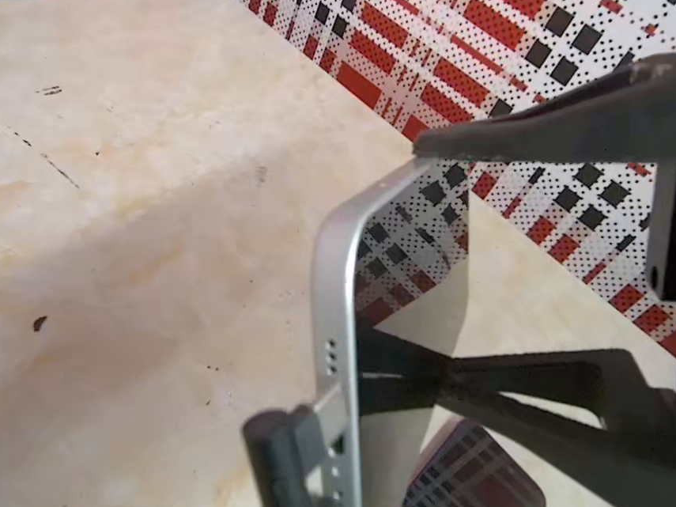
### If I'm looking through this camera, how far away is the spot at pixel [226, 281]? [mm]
I'd say 389 millimetres.

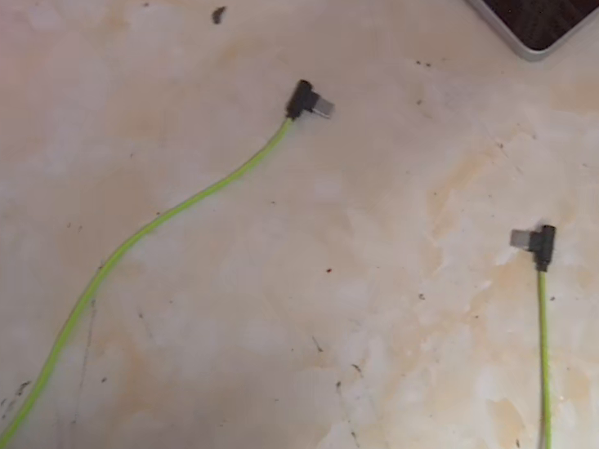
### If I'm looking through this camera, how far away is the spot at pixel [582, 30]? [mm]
I'd say 299 millimetres.

